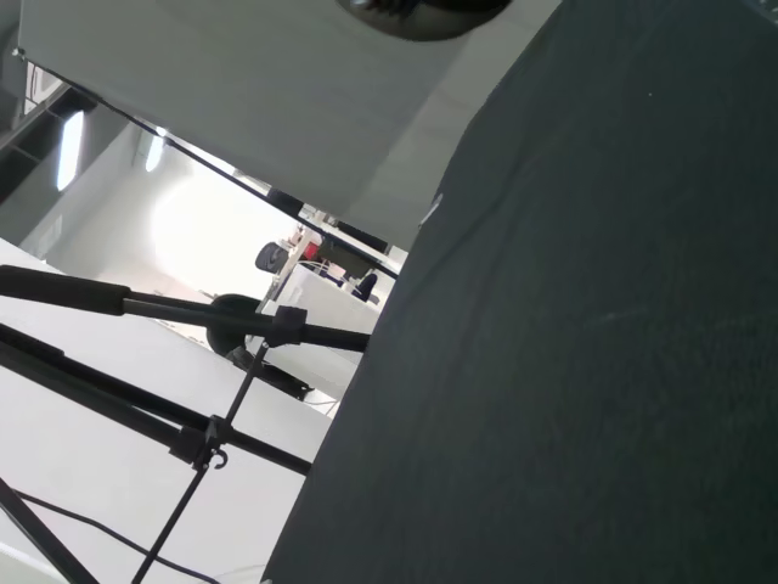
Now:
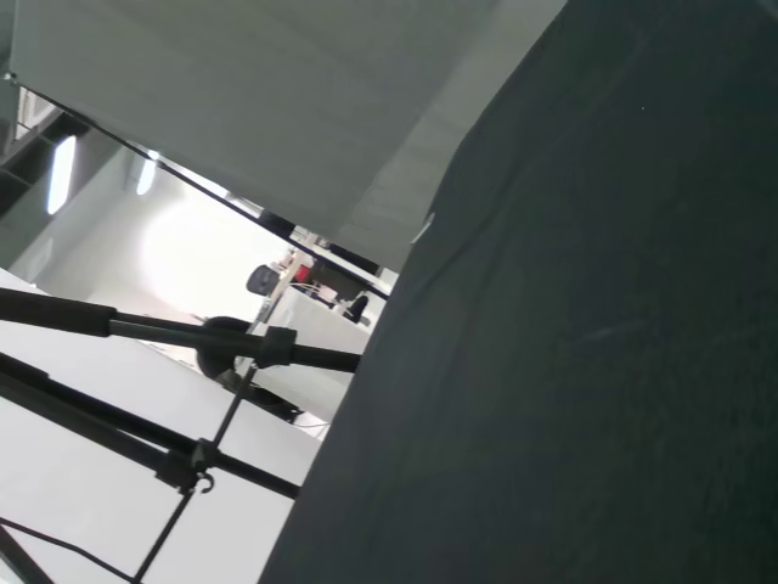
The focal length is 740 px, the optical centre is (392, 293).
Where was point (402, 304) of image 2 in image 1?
[412, 285]
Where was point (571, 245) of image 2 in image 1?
[579, 230]
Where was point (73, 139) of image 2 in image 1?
[81, 114]
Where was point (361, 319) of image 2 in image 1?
[370, 297]
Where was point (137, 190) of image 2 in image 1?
[146, 166]
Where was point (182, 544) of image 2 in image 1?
[195, 517]
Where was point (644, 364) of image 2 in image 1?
[648, 349]
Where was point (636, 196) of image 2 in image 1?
[643, 183]
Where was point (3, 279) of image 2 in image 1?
[14, 256]
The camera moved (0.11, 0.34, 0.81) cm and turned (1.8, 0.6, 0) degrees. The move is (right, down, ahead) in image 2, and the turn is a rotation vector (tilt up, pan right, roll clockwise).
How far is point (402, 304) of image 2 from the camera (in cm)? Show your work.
In image 1: (412, 285)
Lens distortion: small
With the camera's turn undone = (412, 285) rotated by (-1.8, -0.6, 0) degrees = (404, 308)
Disparity in y = 308 - 304 = 4 px, too small to triangulate
Depth by eye ~ 64.2 cm
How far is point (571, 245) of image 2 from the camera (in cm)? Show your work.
In image 1: (579, 230)
Lens distortion: small
With the camera's turn undone = (579, 230) rotated by (-1.8, -0.6, 0) degrees = (570, 253)
Disparity in y = 253 - 245 = 8 px, too small to triangulate
Depth by eye ~ 34.0 cm
